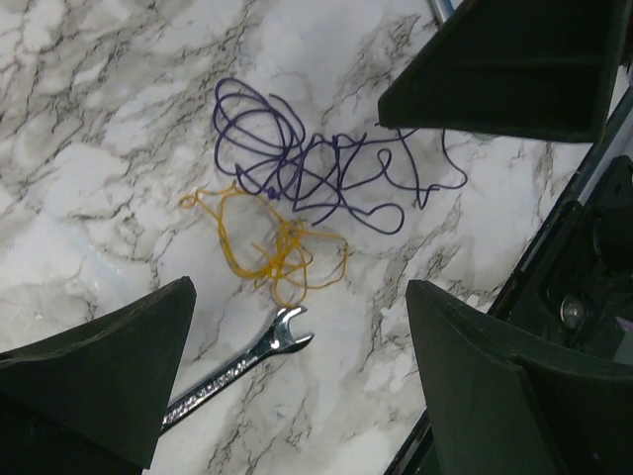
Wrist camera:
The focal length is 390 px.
side offset the small wrench: 2.0cm to the left.
TCP to the small wrench along tool axis: 2.1cm.
